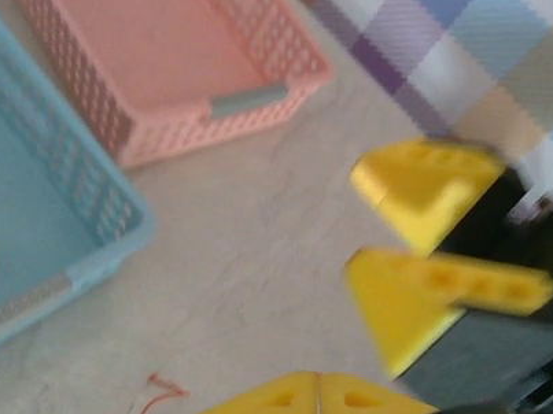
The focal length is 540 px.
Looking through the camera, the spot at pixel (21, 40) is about 47.7 centimetres away.
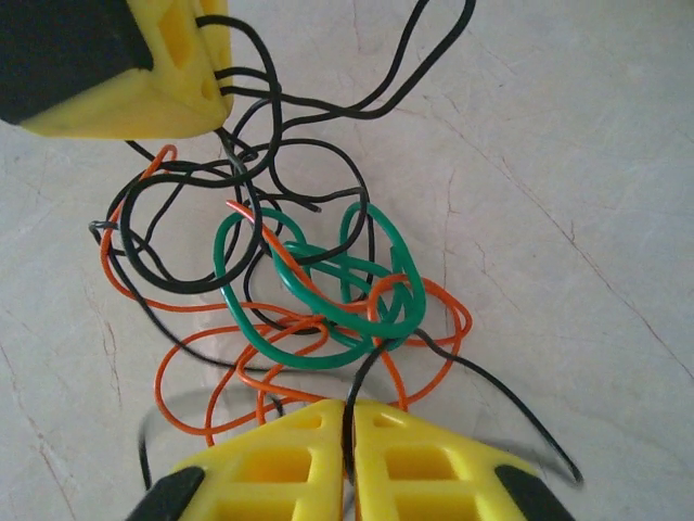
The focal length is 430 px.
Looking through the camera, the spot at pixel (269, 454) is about 7.2 centimetres away.
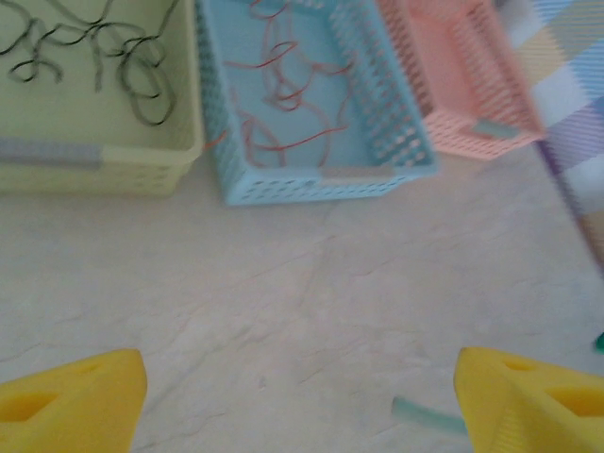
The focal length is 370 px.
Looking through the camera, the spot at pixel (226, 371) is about 29.1 centimetres away.
